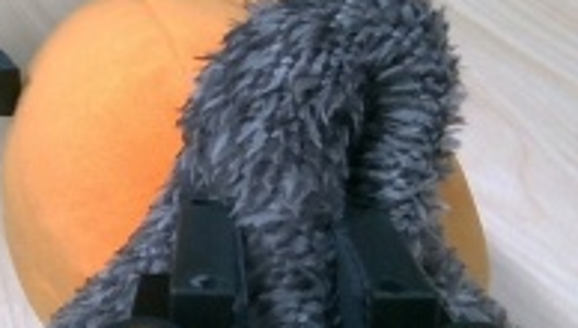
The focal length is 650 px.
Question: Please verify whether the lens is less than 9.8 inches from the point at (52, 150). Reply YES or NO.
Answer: YES

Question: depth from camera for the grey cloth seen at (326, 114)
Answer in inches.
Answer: 4

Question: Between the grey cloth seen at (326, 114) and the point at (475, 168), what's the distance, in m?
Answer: 0.16

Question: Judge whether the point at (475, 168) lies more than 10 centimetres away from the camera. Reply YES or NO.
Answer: YES

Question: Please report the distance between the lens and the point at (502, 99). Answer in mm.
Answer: 268

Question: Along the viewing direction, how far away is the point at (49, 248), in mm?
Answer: 128

